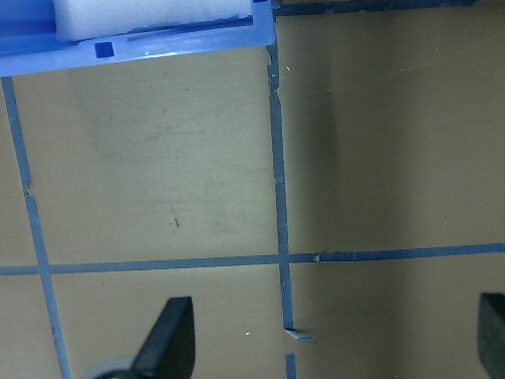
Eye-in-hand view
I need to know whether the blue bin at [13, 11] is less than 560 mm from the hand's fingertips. Yep
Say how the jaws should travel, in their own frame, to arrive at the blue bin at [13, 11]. Left by 217 mm, up by 129 mm, forward by 188 mm
